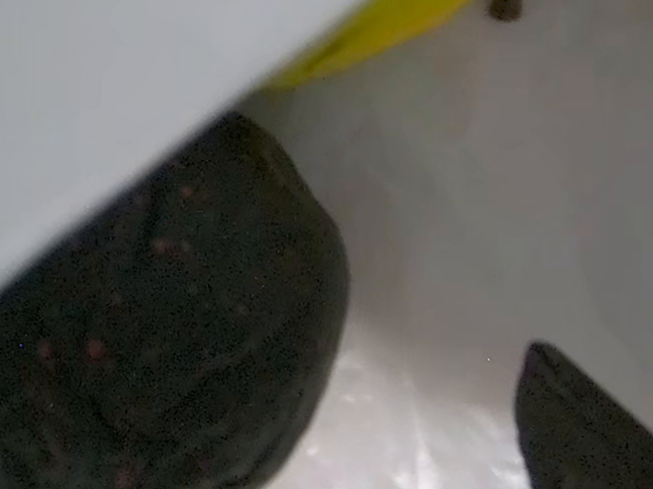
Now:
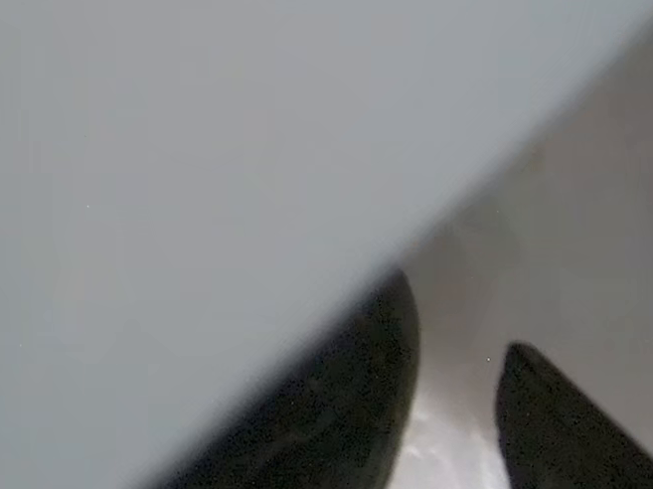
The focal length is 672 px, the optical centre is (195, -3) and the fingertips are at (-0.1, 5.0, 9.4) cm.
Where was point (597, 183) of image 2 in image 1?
[518, 145]
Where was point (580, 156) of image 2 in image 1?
[502, 121]
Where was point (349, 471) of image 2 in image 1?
[274, 394]
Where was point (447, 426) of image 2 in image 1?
[380, 375]
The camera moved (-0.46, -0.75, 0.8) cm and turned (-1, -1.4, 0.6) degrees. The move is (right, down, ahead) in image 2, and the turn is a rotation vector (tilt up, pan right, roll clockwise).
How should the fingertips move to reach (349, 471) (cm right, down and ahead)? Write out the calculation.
Match in image 1: (274, 394)
Lens distortion: small
Corrected for the turn = (274, 394) rotated by (1, 1.4, -0.6) degrees = (294, 379)
Disparity in y = 379 − 471 = -92 px
Pixels from centre = 379 − (-3) = 382 px
Depth = (focal length × move down − pixels from centre × move ahead) ÷ disparity = (672 × (-0.75) − 382 × 0.8) ÷ (-92) = (-504 − 305.6) ÷ (-92) = -809.6 ÷ (-92) = 8.8 cm
Right of the camera ≈ 2.0 cm
Down from the camera ≈ 5.8 cm
From the fingertips = (right, down, depth) − fingertips = (2.0, 5.8, 8.8) − (-0.1, 5.0, 9.4) = (2.1, 0.8, -0.6) cm
Between the fingers? maybe
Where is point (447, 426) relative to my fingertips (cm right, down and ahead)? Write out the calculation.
Match in image 1: (380, 375)
Lens distortion: small
Corrected for the turn = (380, 375) rotated by (1, 1.4, -0.6) degrees = (400, 360)
Disparity in y = 360 − 426 = -66 px
Pixels from centre = 360 − (-3) = 363 px
Depth = (focal length × move down − pixels from centre × move ahead) ÷ disparity = (672 × (-0.75) − 363 × 0.8) ÷ (-66) = (-504 − 290.4) ÷ (-66) = -794.4 ÷ (-66) = 12.0 cm
Right of the camera ≈ 4.5 cm
Down from the camera ≈ 7.2 cm
From the fingertips = (right, down, depth) − fingertips = (4.5, 7.2, 12.0) − (-0.1, 5.0, 9.4) = (4.6, 2.2, 2.6) cm
Between the fingers? no
